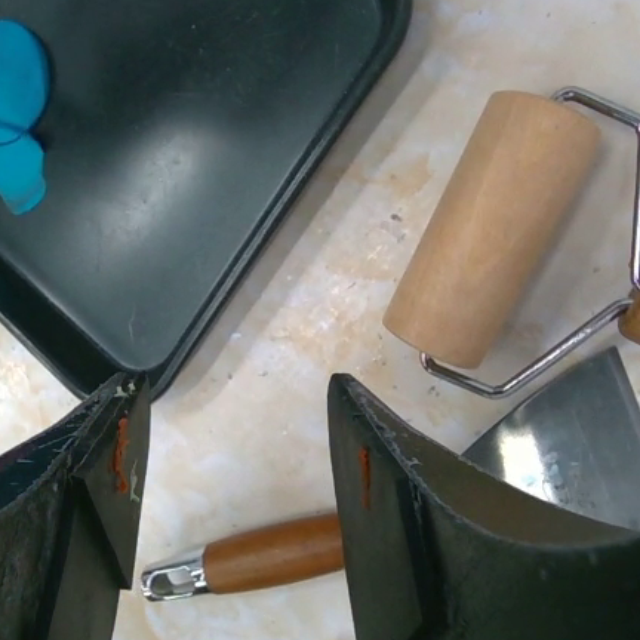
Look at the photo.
Prompt: Does hugging the left side of the frame give less or more clearance from the wooden roller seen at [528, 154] than hugging the right side?
Response: more

Prompt: If the robot grabbed at the view's centre and missed the wooden roller, which way should the next attempt move, left or right?
Response: right

